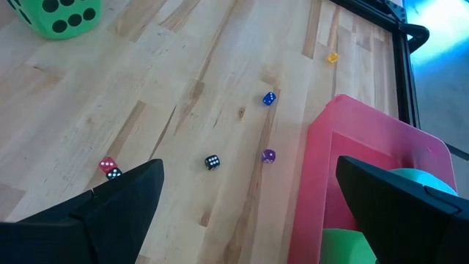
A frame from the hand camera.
For the black die at pixel 212,160 and the purple die at pixel 267,153, the object farther from the fingertips of the gripper is the purple die.
Comparing the red die at pixel 108,164 with the teal die at pixel 59,18, the object closer to the gripper's fingertips is the red die.
the location of the purple die at pixel 267,153 relative to the pink tray at pixel 352,131, in camera left/right, up/down, forward/back: 5 inches to the left, 1 inch down and 2 inches back
